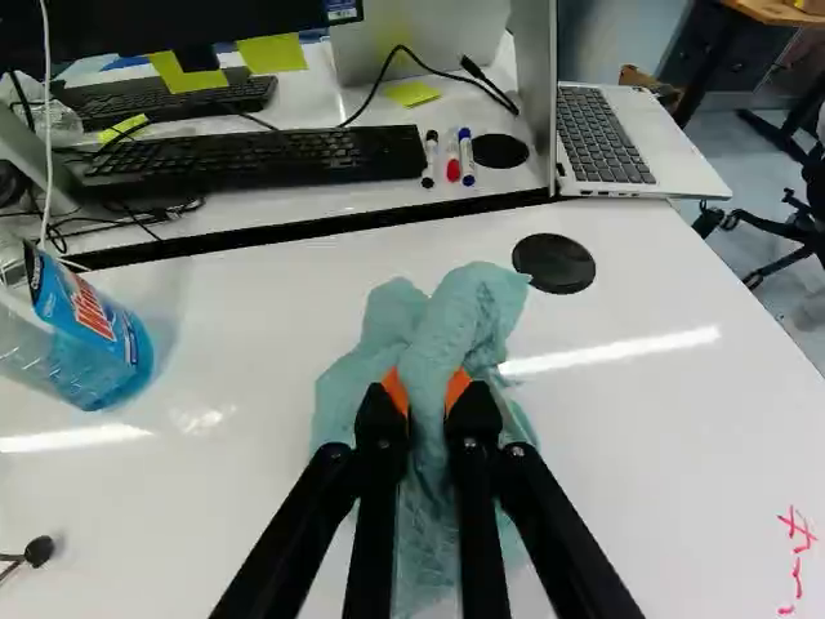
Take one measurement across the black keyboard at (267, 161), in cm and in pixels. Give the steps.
True size ≈ 42.6 cm
Edge pixels: (82, 172), (423, 152)
Apparent size = sqrt((423 - 82)^2 + (172 - 152)^2) = 342 px
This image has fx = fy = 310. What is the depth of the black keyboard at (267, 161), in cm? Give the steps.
Depth = focal length * true size / apparent size = 310 * 42.6 / 342 = 38.6 cm
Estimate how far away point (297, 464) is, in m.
0.232
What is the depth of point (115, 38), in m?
0.280
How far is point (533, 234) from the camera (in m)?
0.364
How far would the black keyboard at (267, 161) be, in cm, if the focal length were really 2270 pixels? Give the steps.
Depth = focal length * true size / apparent size = 2270 * 42.6 / 342 = 282.8 cm
